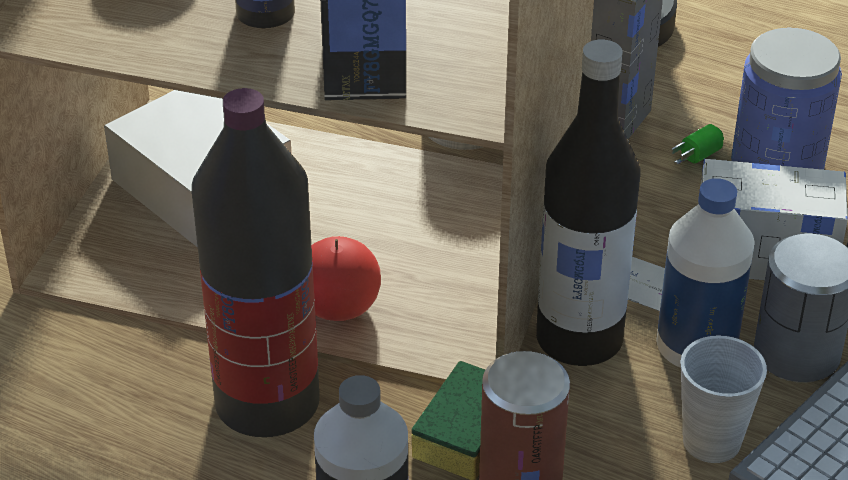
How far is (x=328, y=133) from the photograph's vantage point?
1.769 meters

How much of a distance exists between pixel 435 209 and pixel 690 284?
0.991 feet

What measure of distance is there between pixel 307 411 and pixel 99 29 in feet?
1.159

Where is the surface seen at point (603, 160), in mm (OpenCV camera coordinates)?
(140, -62, 1405)

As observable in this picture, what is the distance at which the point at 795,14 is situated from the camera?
1.939 m

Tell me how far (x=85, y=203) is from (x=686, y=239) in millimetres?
579

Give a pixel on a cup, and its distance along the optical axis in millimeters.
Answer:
(715, 412), 1405 millimeters

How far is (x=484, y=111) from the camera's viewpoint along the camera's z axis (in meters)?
1.363

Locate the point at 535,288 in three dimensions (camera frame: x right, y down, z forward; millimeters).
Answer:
(98, 42, 1573)

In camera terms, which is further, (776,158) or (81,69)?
(776,158)

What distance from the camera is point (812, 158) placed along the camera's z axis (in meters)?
1.686

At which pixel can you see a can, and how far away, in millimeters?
[804, 308], 1462 millimeters

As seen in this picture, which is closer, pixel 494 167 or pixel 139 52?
pixel 139 52

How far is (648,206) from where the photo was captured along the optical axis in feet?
5.565

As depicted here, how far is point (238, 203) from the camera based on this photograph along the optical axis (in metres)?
1.318

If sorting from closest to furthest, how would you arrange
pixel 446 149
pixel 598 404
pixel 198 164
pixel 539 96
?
pixel 539 96, pixel 598 404, pixel 198 164, pixel 446 149

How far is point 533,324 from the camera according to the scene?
157.5cm

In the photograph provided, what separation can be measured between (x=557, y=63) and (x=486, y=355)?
10.25 inches

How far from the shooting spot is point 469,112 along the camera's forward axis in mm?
1362
